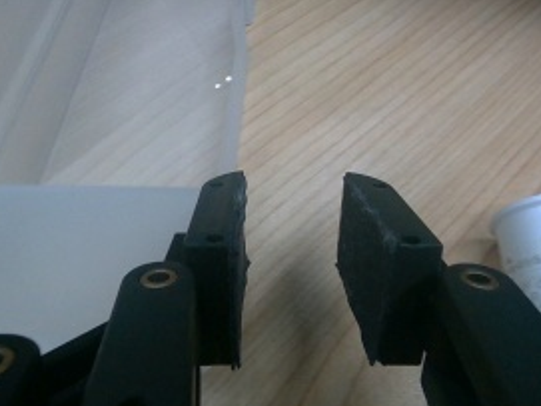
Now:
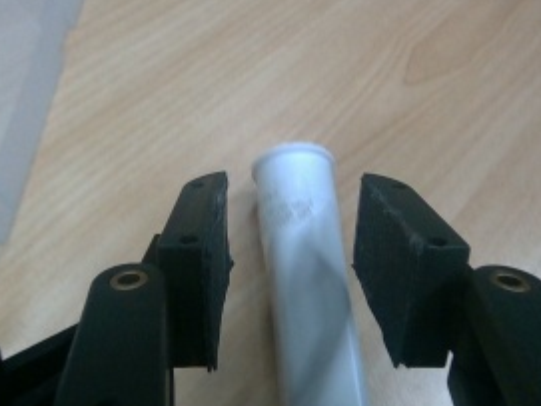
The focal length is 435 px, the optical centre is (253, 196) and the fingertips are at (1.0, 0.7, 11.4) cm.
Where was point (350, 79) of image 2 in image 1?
out of view
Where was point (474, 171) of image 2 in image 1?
out of view
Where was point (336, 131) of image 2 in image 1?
out of view
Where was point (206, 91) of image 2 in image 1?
[400, 111]
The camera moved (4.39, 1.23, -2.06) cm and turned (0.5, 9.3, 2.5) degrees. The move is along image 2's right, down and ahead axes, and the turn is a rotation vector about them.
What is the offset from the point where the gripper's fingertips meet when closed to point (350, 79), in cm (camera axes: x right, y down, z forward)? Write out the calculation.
Same point in image 1: out of view, so can't triangulate
Depth by eye ≈ 18.3 cm
Right of the camera = (x − centre x) × depth / focal length = (350 − 253) × 18.3 / 435 = 4.1 cm
Down from the camera = (y − centre y) × depth / focal length = (79 − 196) × 18.3 / 435 = -4.9 cm
Offset = (right, down, depth) − fingertips = (4.1, -4.9, 18.3) − (1.0, 0.7, 11.4) = (3.1, -5.6, 6.9) cm
Between the fingers? no
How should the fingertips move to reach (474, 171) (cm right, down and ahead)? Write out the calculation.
Same point in image 1: out of view, so can't triangulate
Depth by eye ≈ 15.9 cm
Right of the camera = (x − centre x) × depth / focal length = (474 − 253) × 15.9 / 435 = 8.1 cm
Down from the camera = (y − centre y) × depth / focal length = (171 − 196) × 15.9 / 435 = -0.9 cm
Offset = (right, down, depth) − fingertips = (8.1, -0.9, 15.9) − (1.0, 0.7, 11.4) = (7.1, -1.6, 4.5) cm
Between the fingers? no
